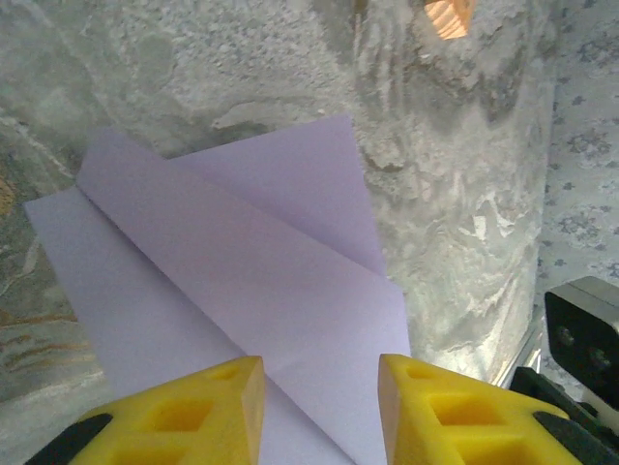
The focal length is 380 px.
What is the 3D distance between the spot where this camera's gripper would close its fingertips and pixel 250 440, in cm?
2.2

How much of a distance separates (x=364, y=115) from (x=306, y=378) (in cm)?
11.7

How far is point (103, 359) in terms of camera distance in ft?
0.34

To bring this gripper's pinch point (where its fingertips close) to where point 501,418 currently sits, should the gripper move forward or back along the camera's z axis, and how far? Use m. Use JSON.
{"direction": "back", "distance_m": 0.031}

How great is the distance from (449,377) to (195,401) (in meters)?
0.05

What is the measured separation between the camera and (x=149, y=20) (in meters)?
0.10

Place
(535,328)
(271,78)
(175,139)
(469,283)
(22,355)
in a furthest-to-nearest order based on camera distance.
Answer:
(535,328) > (469,283) > (271,78) > (175,139) > (22,355)

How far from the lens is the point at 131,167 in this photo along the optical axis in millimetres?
100

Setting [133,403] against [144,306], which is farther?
[144,306]

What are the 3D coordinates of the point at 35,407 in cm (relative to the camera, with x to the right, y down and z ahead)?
(-6.9, 4.3, 9.3)

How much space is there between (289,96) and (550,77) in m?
0.41

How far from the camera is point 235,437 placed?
6.6 centimetres

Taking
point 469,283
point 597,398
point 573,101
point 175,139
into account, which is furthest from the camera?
point 573,101

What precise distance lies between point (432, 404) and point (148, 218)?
83mm

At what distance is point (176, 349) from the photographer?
0.12 meters

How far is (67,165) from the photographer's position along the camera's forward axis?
0.299 ft

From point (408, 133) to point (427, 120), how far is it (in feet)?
0.07

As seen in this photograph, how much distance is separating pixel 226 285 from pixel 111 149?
48 mm

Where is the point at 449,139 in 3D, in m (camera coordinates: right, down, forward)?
(0.088, -0.062, 0.248)

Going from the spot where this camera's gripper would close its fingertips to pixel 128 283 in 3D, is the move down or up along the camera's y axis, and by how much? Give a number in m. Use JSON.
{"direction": "up", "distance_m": 0.021}

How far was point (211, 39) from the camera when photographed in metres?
0.11

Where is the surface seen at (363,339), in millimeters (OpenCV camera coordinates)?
(17, 36, 128)

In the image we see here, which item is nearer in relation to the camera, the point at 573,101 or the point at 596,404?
the point at 596,404

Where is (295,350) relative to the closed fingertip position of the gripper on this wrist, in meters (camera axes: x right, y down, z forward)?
(-0.007, 0.003, 0.030)

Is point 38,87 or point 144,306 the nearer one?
point 38,87

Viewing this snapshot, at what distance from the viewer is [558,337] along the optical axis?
18.1 cm

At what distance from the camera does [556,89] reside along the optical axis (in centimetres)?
50.8
